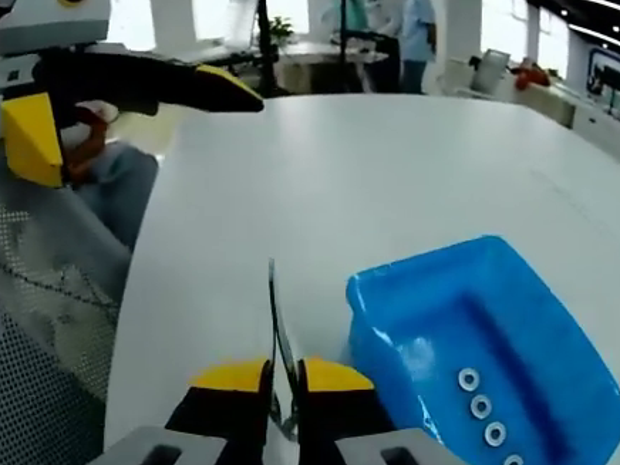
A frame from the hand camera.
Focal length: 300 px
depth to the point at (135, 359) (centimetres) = 15.7
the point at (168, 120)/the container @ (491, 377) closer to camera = container @ (491, 377)
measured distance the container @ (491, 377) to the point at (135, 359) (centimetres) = 22.7
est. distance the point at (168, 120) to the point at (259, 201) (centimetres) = 327.2
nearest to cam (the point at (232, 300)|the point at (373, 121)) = point at (232, 300)
